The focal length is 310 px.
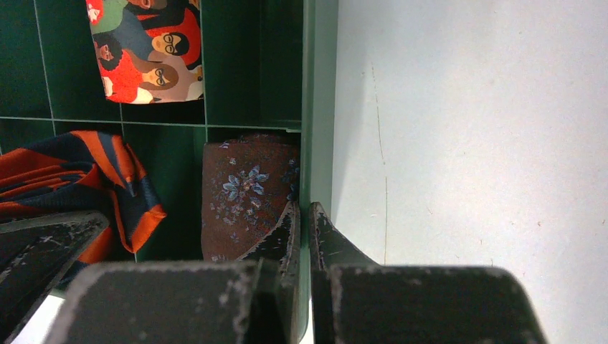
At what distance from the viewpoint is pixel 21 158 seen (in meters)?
0.176

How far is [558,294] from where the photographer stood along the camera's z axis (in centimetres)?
18.8

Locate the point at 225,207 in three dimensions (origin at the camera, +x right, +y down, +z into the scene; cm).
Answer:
(-3.8, 1.6, 14.3)

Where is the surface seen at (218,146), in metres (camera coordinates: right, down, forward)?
(-0.042, -0.012, 0.145)

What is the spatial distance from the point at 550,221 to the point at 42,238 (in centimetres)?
27.8

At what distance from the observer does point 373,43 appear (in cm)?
19.5

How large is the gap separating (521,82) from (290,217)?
0.511 ft

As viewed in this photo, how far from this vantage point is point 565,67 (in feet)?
0.548

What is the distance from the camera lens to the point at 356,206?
0.218 m

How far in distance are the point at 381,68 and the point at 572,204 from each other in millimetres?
138

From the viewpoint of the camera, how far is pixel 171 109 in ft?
0.610

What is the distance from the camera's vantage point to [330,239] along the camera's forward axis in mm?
97

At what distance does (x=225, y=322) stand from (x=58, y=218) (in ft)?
0.571

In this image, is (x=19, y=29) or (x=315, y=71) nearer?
(x=315, y=71)

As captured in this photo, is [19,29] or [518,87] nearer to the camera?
[518,87]

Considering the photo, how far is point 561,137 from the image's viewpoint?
17.3cm

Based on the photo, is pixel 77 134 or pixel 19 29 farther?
pixel 19 29
